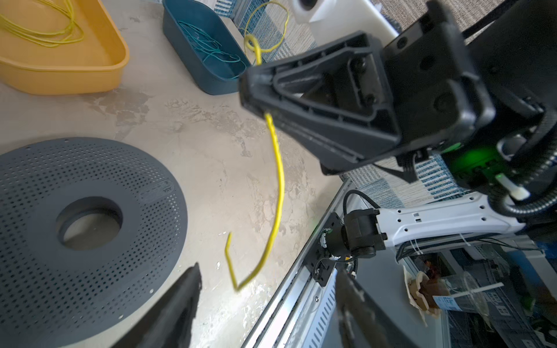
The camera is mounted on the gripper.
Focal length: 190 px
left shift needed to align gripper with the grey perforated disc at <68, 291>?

Yes

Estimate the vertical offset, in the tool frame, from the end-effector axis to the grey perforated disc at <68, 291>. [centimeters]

The TCP, moving up or down in gripper coordinates to center on the grey perforated disc at <68, 291>, needs to go 9 centimeters down.

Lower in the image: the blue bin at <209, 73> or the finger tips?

The finger tips are lower in the image.

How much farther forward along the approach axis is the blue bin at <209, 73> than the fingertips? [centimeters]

Something like 42 centimeters.

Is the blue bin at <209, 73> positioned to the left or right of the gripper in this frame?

From what I can see, left.

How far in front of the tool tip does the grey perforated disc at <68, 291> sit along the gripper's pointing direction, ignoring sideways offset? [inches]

The grey perforated disc at <68, 291> is 2 inches ahead.

